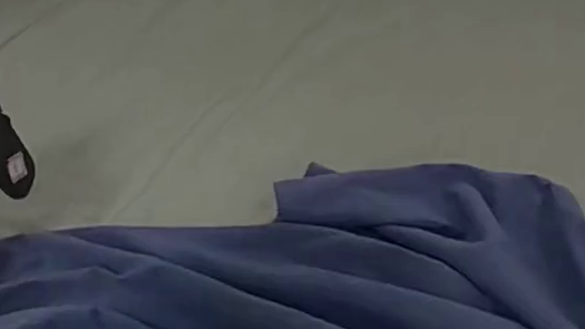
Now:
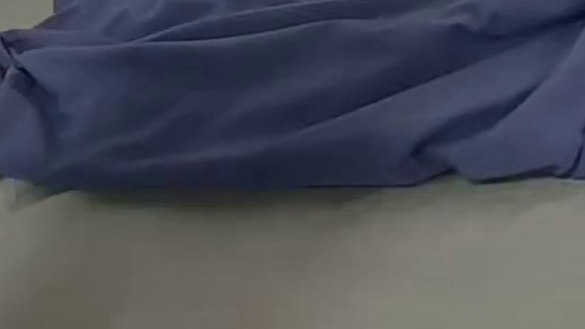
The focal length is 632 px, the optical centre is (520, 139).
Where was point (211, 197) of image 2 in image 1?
out of view
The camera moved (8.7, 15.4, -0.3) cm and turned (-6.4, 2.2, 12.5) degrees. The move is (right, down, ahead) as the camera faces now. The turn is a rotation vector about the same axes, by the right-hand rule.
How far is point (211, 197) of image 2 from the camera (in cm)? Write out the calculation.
Same point in image 1: out of view, so can't triangulate
Depth ≈ 27.4 cm
